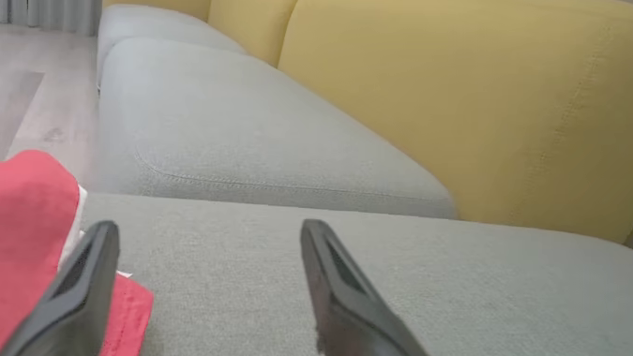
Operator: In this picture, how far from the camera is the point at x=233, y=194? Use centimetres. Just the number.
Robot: 62.3
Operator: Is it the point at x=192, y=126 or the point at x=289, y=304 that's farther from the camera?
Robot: point at x=192, y=126
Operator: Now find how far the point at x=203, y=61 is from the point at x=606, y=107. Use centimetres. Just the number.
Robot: 86.9
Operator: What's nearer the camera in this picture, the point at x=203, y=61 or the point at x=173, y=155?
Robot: point at x=173, y=155
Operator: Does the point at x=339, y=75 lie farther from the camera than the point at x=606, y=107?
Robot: Yes
